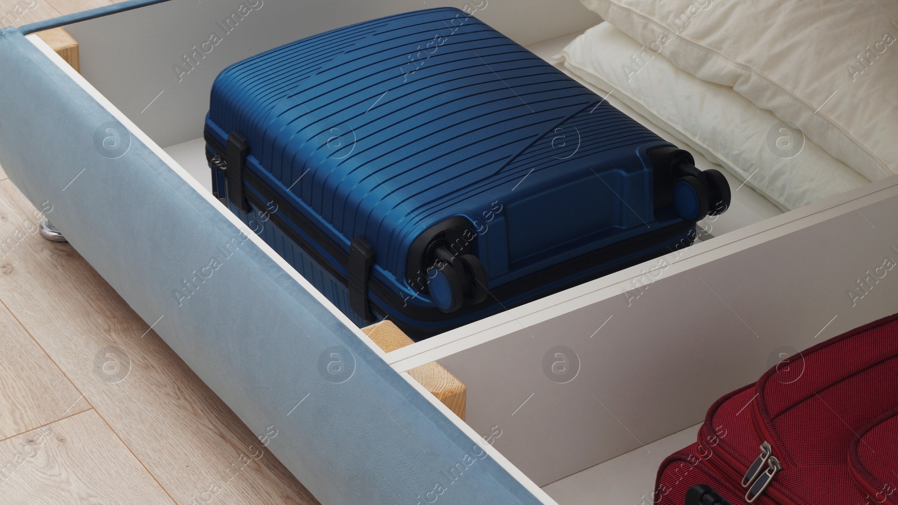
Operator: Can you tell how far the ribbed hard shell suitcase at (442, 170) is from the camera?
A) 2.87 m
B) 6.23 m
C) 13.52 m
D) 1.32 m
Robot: D
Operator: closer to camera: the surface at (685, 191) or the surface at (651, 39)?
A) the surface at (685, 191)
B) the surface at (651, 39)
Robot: A
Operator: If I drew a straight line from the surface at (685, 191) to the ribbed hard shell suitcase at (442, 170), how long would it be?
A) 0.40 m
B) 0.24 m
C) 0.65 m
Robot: B
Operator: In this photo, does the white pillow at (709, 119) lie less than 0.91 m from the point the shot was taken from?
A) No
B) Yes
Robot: A
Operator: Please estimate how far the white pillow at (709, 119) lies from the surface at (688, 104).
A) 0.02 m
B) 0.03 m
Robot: B
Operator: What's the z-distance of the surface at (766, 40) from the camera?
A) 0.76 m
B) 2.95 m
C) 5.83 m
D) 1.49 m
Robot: D
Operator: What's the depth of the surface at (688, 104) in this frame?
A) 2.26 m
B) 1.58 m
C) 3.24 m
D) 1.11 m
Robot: B
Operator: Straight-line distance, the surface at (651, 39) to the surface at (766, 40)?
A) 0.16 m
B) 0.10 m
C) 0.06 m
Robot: A
